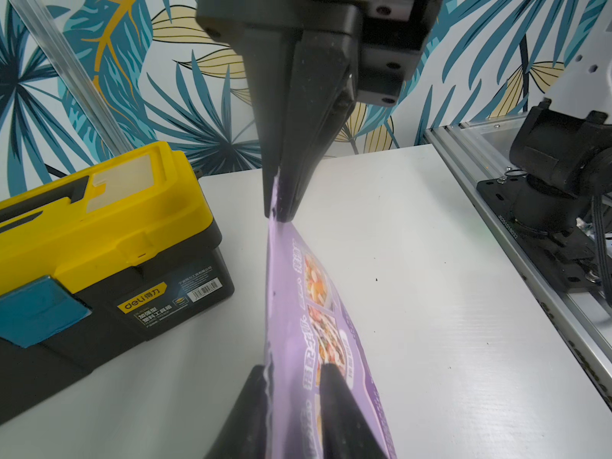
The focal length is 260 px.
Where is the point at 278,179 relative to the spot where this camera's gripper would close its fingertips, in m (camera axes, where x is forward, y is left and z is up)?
(0.031, 0.009, 0.073)

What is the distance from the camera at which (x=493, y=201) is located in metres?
0.41

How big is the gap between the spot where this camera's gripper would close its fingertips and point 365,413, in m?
0.07

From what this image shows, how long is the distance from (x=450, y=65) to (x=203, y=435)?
69.5 cm

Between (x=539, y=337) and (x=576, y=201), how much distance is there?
154 mm

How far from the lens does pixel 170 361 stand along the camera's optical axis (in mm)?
316

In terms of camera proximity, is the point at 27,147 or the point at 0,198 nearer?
the point at 0,198

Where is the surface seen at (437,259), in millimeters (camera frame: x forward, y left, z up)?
(365, -180, -38)

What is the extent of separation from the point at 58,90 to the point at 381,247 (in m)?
0.70

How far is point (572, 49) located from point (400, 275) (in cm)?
56.4

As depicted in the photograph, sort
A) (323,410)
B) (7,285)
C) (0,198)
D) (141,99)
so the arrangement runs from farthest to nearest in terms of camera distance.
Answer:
(141,99) > (0,198) > (7,285) > (323,410)

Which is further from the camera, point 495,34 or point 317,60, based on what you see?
point 495,34

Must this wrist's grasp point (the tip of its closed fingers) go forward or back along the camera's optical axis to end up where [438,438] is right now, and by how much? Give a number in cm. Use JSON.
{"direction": "forward", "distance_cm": 13.8}

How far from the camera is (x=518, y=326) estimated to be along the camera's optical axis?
0.29 meters

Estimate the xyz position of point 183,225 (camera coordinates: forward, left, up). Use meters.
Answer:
(0.258, 0.126, 0.004)

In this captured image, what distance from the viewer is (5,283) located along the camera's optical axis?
21.3cm

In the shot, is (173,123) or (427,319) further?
(173,123)

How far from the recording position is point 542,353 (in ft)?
0.88

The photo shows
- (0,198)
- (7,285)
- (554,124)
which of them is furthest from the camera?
(0,198)

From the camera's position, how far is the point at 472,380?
10.24 inches

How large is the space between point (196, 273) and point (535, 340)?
379 millimetres

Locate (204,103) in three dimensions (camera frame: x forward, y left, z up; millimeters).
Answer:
(571, 233, 269)

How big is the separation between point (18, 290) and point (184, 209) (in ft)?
0.50

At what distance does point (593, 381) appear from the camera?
0.25m

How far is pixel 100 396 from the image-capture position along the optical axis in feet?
0.98

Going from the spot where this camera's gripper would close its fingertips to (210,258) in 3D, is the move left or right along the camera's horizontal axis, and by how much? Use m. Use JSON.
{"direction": "left", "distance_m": 0.114}

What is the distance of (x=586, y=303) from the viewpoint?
0.29 m
